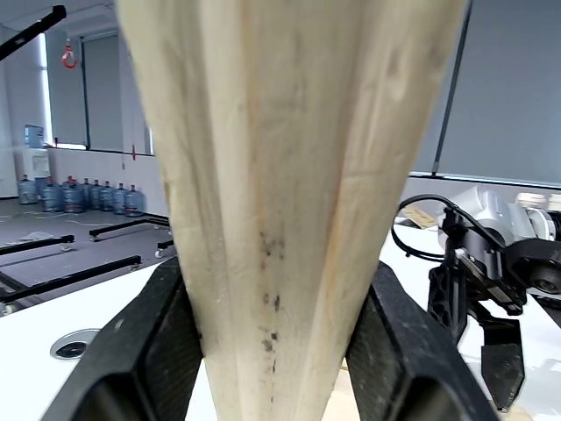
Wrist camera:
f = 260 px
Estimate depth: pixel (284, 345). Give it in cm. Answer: 6.7
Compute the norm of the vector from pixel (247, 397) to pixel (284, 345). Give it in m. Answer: 0.027
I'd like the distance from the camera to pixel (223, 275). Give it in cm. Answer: 5.7
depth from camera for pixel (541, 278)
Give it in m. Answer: 0.203
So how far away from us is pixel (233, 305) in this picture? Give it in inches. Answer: 2.4
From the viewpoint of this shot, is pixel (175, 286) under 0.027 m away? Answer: No.
